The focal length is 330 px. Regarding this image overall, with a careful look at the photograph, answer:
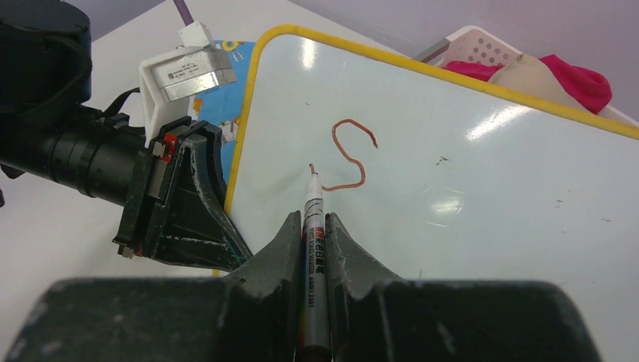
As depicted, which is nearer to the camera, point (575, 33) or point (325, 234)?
point (325, 234)

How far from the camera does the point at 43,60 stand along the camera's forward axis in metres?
0.185

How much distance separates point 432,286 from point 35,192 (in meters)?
0.519

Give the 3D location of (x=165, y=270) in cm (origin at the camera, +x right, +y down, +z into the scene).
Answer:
(-17.1, 9.9, 36.4)

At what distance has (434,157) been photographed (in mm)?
210

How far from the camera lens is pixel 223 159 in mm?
433

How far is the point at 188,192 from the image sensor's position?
0.762 feet

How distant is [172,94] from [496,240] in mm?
231

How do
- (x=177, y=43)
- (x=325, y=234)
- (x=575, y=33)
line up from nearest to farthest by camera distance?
(x=325, y=234) → (x=575, y=33) → (x=177, y=43)

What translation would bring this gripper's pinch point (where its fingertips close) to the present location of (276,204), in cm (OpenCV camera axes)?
(-3.0, 0.0, 9.7)

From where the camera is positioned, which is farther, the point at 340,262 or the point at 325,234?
the point at 325,234

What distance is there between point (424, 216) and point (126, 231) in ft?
0.675

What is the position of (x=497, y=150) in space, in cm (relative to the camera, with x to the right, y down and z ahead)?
(11.1, -2.0, 20.1)

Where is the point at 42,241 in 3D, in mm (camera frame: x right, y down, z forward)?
(-318, 69, 372)

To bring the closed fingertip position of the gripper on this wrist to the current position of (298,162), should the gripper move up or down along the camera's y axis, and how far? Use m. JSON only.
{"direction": "up", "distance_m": 0.031}

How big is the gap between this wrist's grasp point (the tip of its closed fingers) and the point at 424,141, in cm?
10.1

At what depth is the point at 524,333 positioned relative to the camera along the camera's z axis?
0.030 meters

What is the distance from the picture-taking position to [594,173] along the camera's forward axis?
0.632 feet

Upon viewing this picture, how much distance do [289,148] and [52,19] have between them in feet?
0.512

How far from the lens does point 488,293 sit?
0.033 metres

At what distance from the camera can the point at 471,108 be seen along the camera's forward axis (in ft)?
0.646

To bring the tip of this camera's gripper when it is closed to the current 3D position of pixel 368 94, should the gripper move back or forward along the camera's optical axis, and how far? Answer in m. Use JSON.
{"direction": "forward", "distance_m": 0.058}

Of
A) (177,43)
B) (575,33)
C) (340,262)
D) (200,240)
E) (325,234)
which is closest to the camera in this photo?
(340,262)

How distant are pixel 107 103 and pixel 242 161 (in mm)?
365

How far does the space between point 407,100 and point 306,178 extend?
0.086m

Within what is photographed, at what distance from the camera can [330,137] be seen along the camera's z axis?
221 millimetres

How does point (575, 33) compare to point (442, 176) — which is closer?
point (442, 176)
